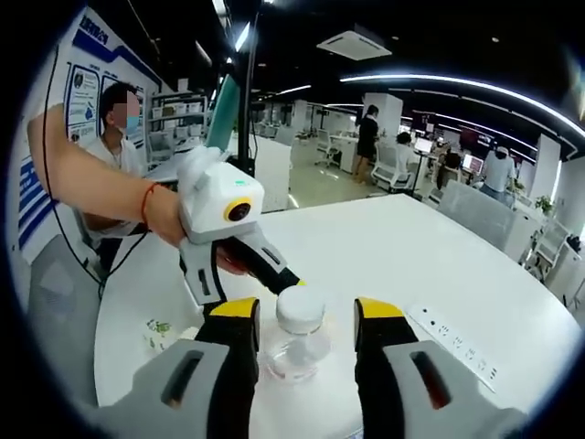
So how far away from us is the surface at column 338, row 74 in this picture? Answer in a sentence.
It's 4.41 m away.

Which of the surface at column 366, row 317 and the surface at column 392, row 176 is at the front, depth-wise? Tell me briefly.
Should be the surface at column 366, row 317.

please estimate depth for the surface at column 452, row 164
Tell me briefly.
Depth: 1.73 m.

